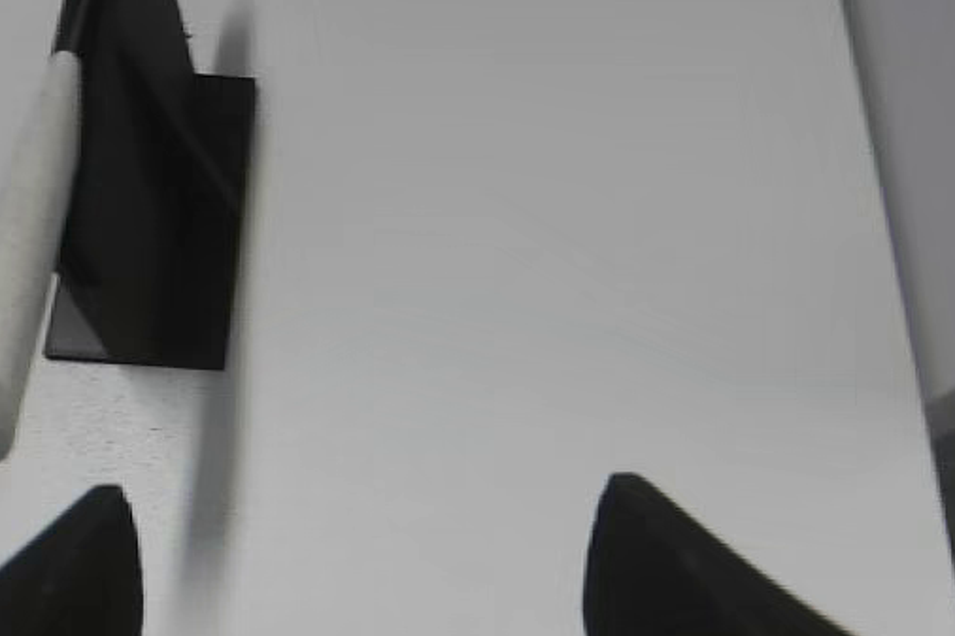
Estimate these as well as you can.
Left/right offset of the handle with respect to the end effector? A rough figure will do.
left: 0.10 m

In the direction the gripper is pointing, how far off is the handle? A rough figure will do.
0.14 m

